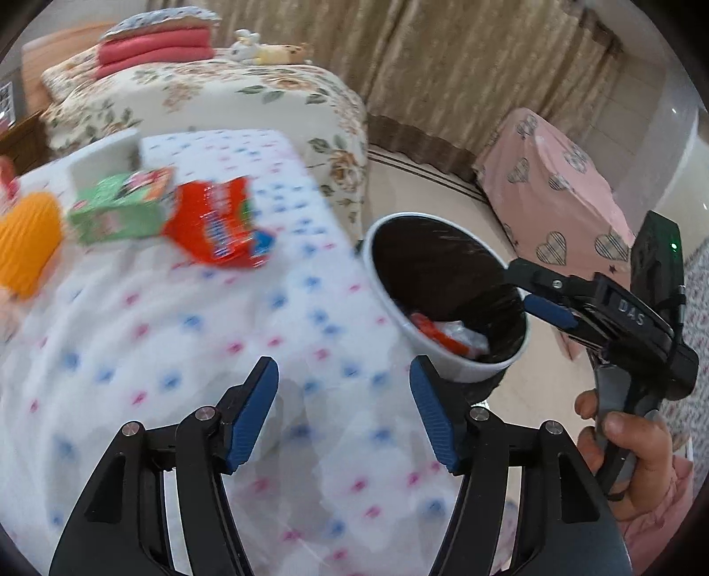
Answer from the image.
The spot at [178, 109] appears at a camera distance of 23.8 in.
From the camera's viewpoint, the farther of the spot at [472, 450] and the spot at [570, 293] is the spot at [570, 293].
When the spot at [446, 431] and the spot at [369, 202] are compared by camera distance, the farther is the spot at [369, 202].
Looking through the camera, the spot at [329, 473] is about 4.2 in away.
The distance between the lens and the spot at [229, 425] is 2.7 in.
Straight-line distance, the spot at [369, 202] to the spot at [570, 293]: 46.0 in.
